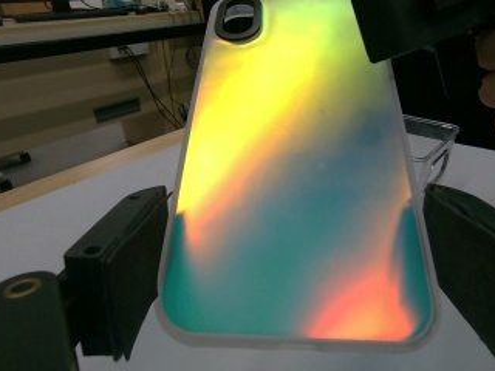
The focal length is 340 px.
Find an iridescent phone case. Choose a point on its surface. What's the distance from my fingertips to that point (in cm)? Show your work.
Where the fingertips would meet: pixel (289, 207), depth ≈ 11.4 cm
Iridescent phone case: pixel (297, 262), depth ≈ 8.5 cm
Forward = object depth - fingertip depth = 8.5 - 11.4 = -2.9 cm
Right of the fingertips ≈ 0.0 cm
Down from the fingertips ≈ 1.2 cm
Total distance = √(forward² + right² + down²) = √((-2.9)² + 0.0² + 1.2²) = 3.1 cm
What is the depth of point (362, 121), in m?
0.098
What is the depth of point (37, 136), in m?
1.295
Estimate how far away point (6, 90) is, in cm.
117.0
